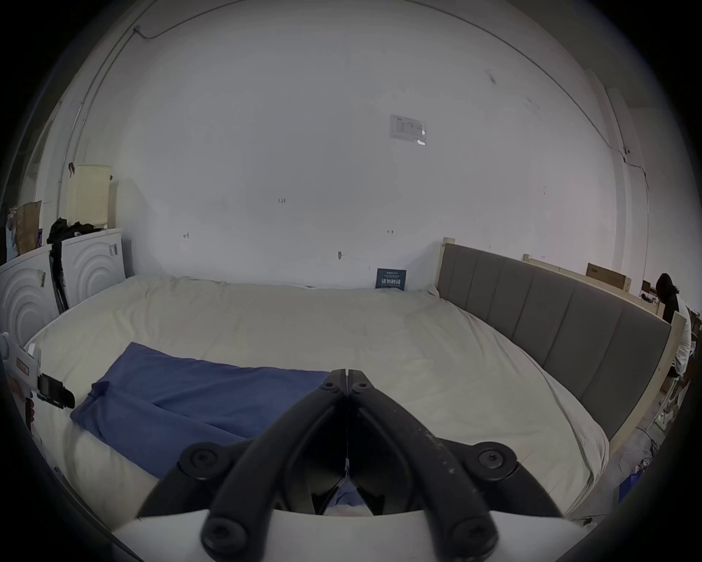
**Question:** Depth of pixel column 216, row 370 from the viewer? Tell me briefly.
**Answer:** Estimated at 38.4 centimeters.

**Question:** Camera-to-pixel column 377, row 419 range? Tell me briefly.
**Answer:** I'd say 6.4 centimeters.

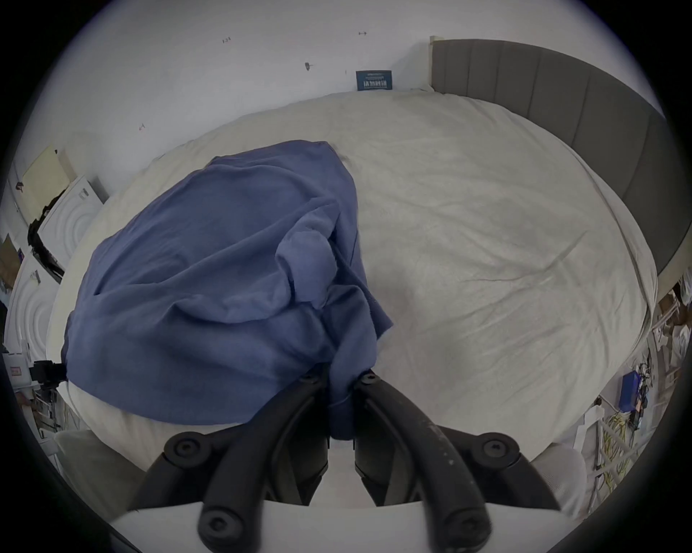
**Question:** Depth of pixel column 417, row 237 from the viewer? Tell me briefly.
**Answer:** Estimated at 16.2 centimeters.

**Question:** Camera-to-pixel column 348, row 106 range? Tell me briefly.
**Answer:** I'd say 43.2 centimeters.

